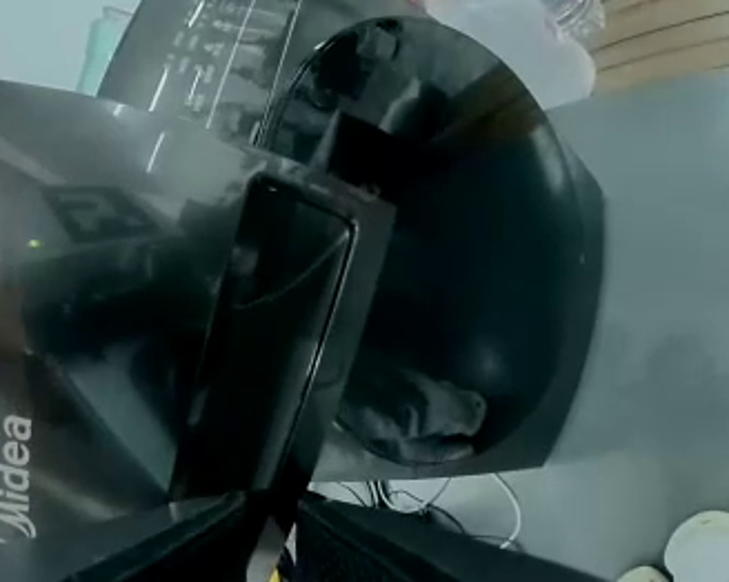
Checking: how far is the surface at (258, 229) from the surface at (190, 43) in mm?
About 255 mm apart.
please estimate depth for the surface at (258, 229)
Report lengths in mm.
Approximately 97 mm.
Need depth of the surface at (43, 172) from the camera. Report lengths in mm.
I'd say 74 mm.
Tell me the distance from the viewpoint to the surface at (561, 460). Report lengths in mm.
I'd say 571 mm.
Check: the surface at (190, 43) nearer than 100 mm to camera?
no
